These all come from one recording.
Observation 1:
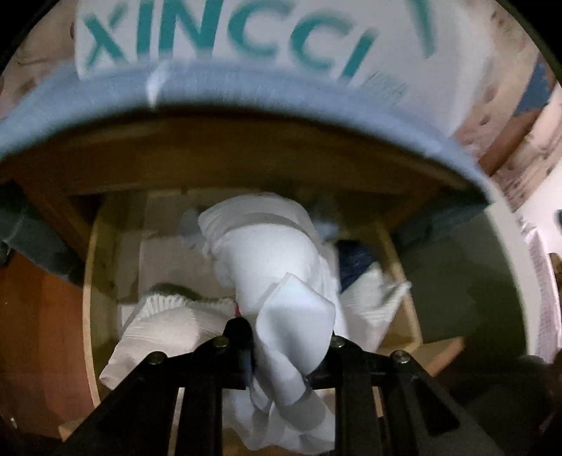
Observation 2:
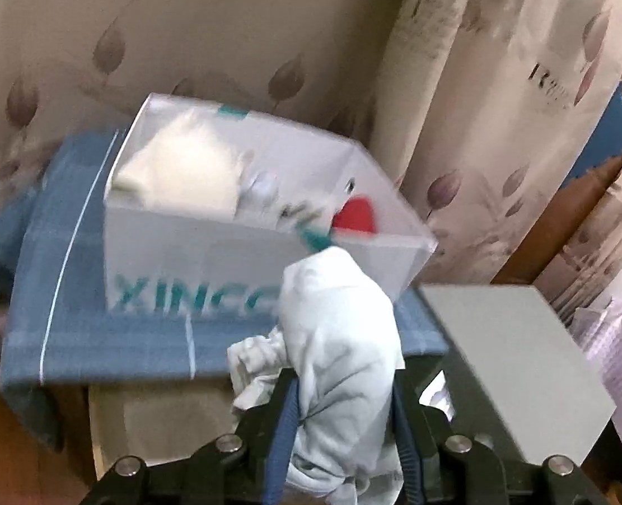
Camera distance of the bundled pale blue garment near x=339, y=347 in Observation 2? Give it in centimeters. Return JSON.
{"estimate_cm": 10.4}
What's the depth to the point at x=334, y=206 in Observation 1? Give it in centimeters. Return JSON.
{"estimate_cm": 32.5}
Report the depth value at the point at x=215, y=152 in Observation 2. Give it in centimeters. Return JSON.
{"estimate_cm": 28.2}
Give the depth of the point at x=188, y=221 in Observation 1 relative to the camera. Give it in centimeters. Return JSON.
{"estimate_cm": 27.5}
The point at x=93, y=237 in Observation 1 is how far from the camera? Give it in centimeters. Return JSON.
{"estimate_cm": 16.7}
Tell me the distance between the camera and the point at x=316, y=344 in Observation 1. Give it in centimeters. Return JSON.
{"estimate_cm": 7.7}
